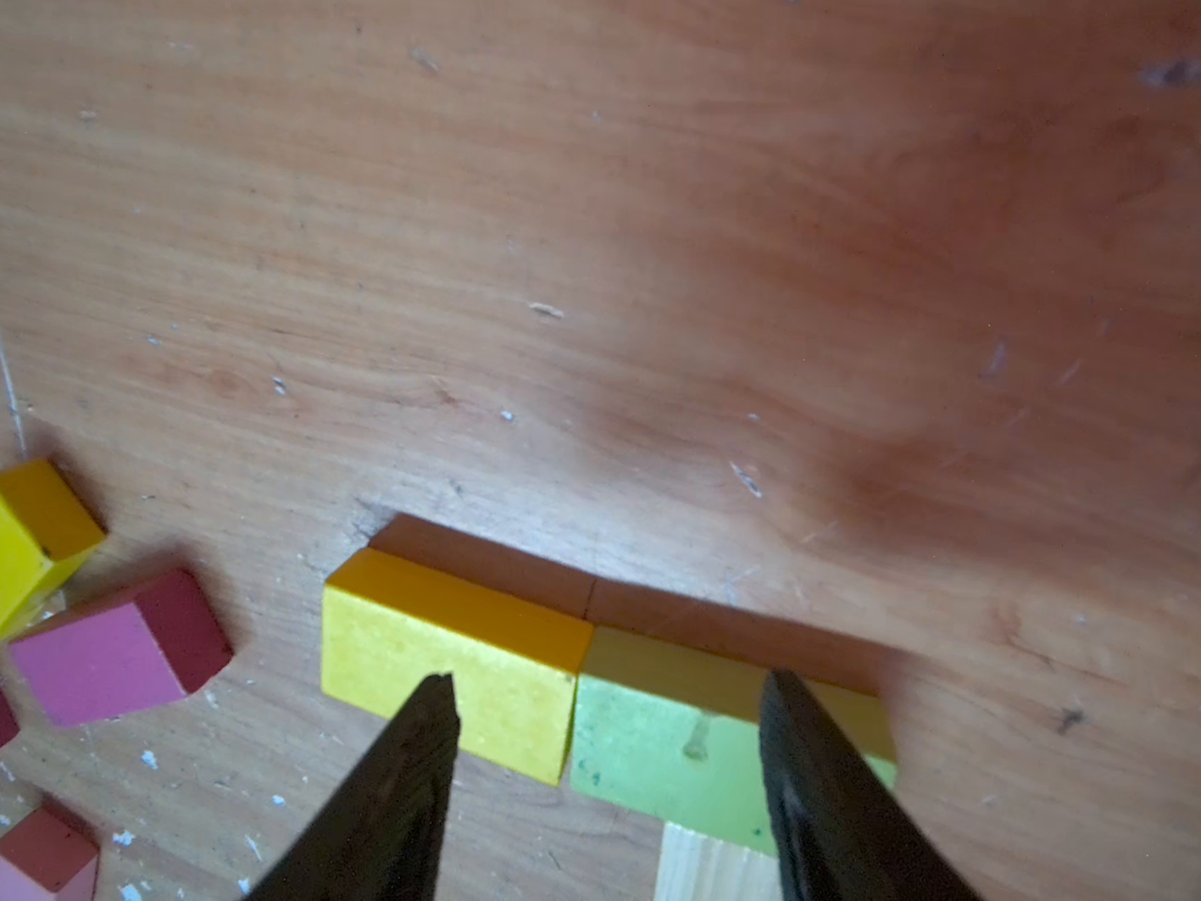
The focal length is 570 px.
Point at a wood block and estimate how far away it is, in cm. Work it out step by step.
Location: (410, 620)
Opposite edges: (322, 619), (572, 704)
Apparent size = sqrt((572 - 322)^2 + (704 - 619)^2) = 264 px
Physical size ≈ 6.0 cm
Distance from the camera = focal length * physical size / apparent size = 570 * 6.0 / 264 = 13.0 cm
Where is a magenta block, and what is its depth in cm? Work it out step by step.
Location: (122, 655)
Opposite edges: (100, 600), (144, 709)
Apparent size = sqrt((144 - 100)^2 + (709 - 600)^2) = 118 px
Physical size ≈ 3.1 cm
Distance from the camera = focal length * physical size / apparent size = 570 * 3.1 / 118 = 15.0 cm
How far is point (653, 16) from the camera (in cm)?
9.8
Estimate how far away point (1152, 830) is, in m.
0.109
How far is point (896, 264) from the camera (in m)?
0.097
